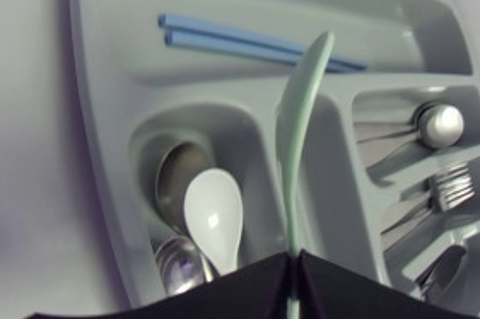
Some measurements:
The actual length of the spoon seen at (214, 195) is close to 1.6 inches.
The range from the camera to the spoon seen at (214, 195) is 6.4 inches.
